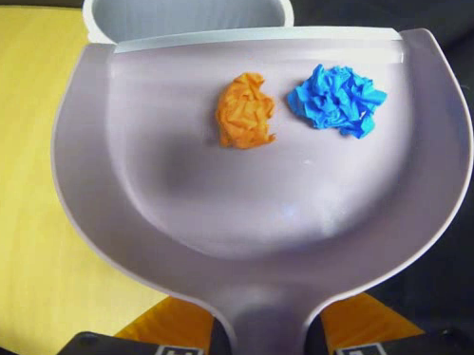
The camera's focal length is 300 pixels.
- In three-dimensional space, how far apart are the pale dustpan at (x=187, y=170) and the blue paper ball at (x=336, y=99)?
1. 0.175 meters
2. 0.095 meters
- 2
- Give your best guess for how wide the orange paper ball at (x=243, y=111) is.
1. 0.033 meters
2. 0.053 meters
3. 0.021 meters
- 1
